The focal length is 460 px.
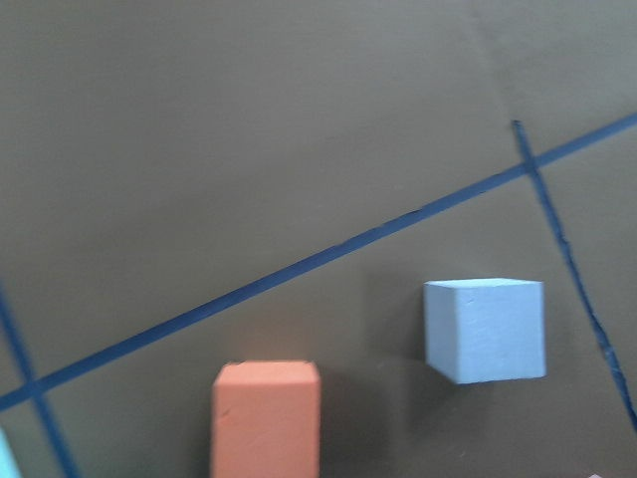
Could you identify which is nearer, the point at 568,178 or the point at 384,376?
the point at 384,376

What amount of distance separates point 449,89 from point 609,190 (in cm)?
15.5

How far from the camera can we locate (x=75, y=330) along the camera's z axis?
324 millimetres

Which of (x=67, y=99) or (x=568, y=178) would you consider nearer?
(x=67, y=99)

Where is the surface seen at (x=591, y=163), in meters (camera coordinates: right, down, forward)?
(0.221, -0.063, 0.374)

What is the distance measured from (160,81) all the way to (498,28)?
0.267 metres

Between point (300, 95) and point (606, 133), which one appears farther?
point (606, 133)

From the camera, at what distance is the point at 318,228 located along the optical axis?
1.137ft

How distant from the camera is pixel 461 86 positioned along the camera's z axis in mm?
365

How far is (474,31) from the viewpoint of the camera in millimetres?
368

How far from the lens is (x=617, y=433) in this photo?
0.367 m

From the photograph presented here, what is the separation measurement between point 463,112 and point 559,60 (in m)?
0.095

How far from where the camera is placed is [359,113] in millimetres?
354

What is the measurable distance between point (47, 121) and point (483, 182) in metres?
0.326

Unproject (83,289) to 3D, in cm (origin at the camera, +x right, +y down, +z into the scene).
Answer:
(-16.6, 3.3, 32.6)

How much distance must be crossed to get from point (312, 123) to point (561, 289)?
235 millimetres

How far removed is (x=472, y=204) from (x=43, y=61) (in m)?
0.333

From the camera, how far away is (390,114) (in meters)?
0.357

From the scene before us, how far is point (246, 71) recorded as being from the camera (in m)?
0.346

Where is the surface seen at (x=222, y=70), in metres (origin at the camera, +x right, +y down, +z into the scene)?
(-0.072, -0.127, 0.344)

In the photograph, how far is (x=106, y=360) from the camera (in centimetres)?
32.5
